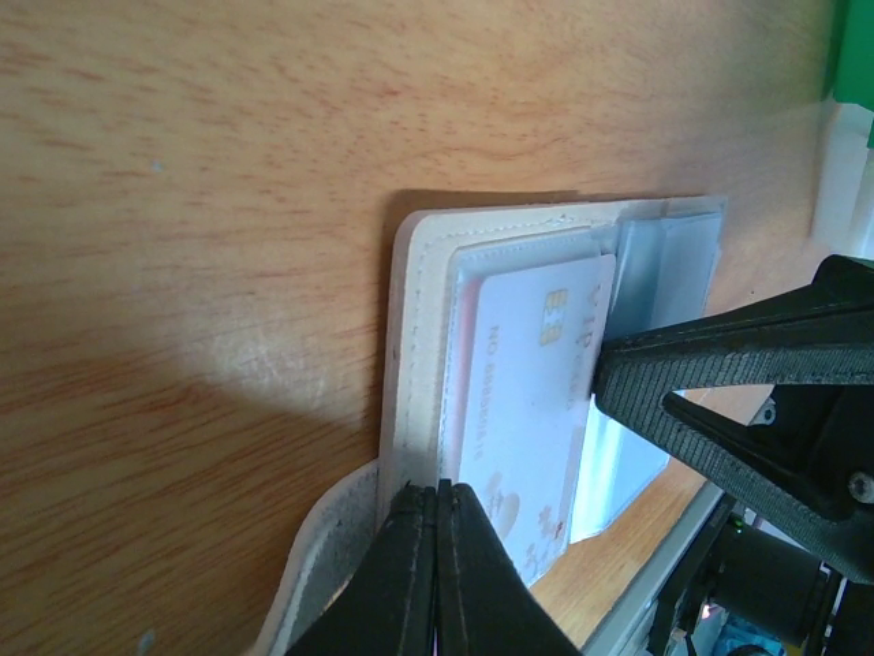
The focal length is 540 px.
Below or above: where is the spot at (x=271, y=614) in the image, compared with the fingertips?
below

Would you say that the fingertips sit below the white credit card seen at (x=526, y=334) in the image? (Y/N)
Y

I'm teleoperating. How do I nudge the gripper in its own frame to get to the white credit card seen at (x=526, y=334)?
right by 0.017 meters, up by 0.025 meters, forward by 0.021 meters

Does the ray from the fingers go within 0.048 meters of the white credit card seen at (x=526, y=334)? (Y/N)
Y

